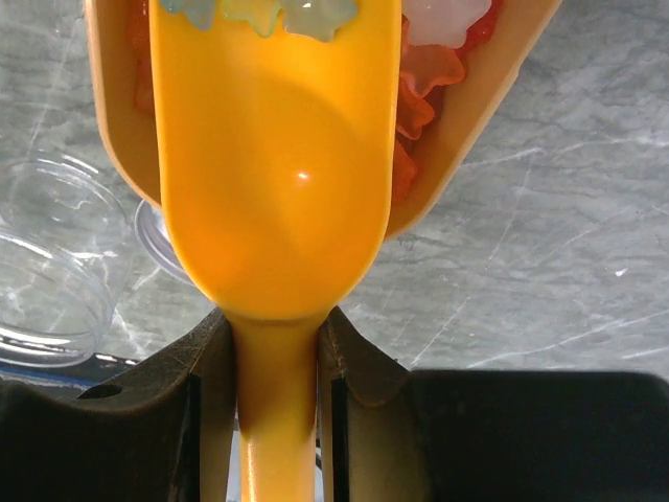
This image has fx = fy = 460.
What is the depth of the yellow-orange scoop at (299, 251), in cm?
11.5
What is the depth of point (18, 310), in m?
0.306
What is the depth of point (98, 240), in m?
0.239
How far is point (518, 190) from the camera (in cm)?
19.0
